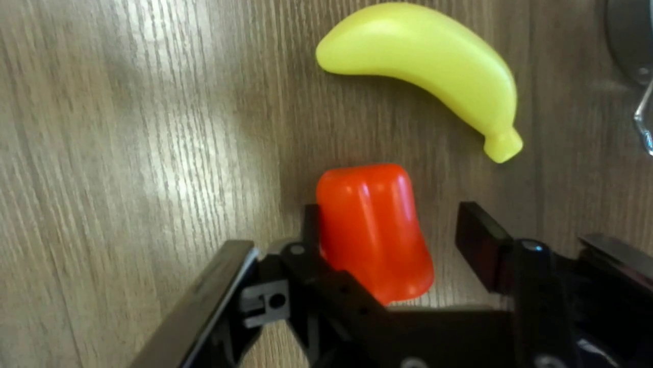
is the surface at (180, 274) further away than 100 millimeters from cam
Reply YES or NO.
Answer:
YES.
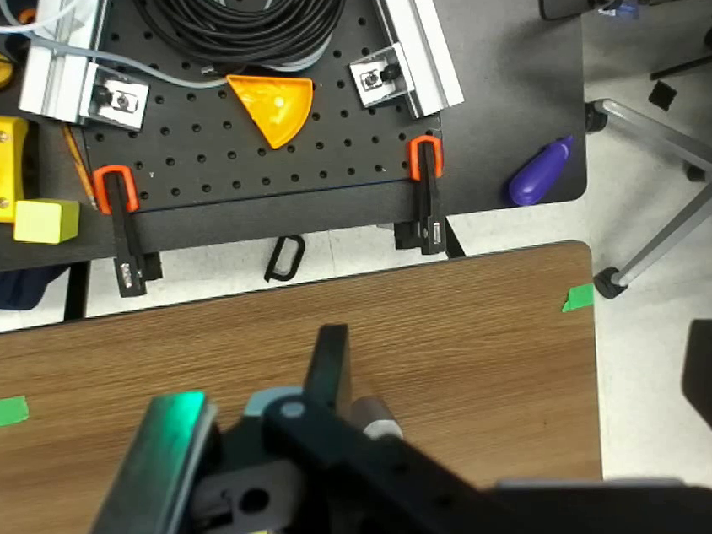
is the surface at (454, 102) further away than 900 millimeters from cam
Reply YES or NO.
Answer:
NO.
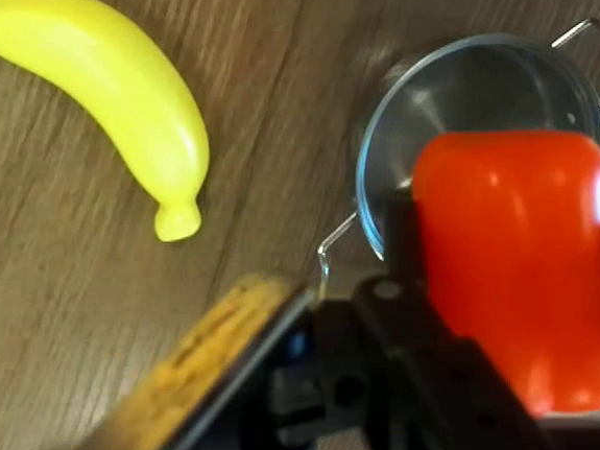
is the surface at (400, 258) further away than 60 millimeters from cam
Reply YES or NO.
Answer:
YES.
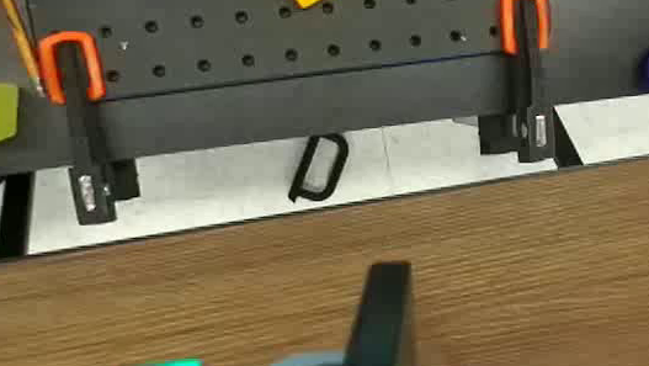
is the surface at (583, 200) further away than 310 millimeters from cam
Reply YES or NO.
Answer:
YES.
